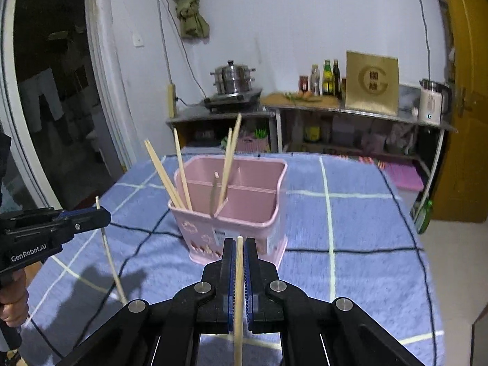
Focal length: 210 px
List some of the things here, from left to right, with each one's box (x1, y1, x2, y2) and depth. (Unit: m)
- pink plastic basket: [168, 155, 287, 268]; 0.273 m
- pink plastic basket: [236, 136, 270, 153]; 1.267 m
- clear glass bottle: [309, 64, 321, 96]; 1.237 m
- gold paper bag: [345, 51, 399, 115]; 0.792 m

